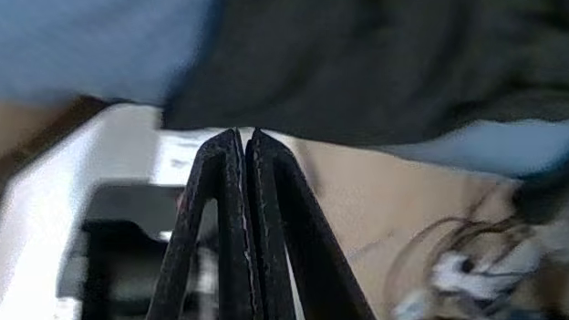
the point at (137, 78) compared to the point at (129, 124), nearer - the point at (137, 78)
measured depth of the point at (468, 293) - 1.46 meters
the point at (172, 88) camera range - 0.36 meters
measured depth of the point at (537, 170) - 0.57 meters
